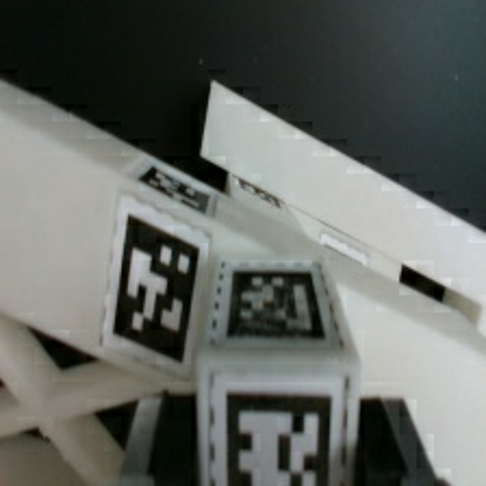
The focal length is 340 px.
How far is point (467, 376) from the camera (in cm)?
11.2
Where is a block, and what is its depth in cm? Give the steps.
Pixel: (278, 365)
Endpoints: (198, 373), (359, 373)
Size in pixels = 359 - 198 = 161 px
Physical size ≈ 3.2 cm
Depth = focal length × physical size / size in pixels = 340 × 3.2 / 161 = 6.8 cm
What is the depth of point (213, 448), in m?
0.070
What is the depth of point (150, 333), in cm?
11.0
